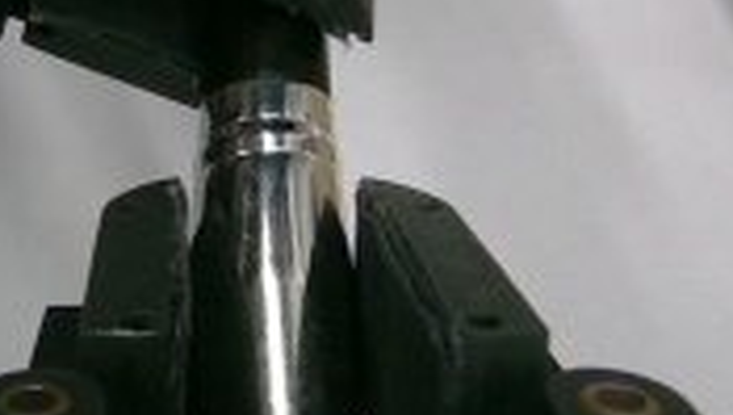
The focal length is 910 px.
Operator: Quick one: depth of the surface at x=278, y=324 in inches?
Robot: 3.2in
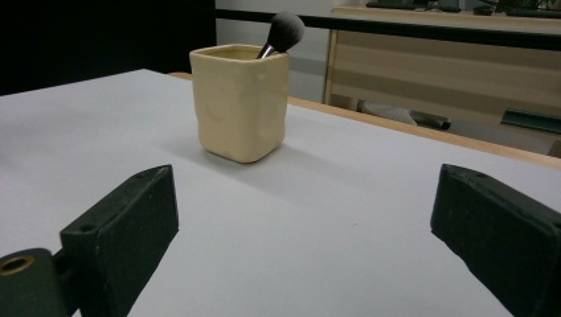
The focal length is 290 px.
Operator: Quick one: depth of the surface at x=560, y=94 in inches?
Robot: 42.1in
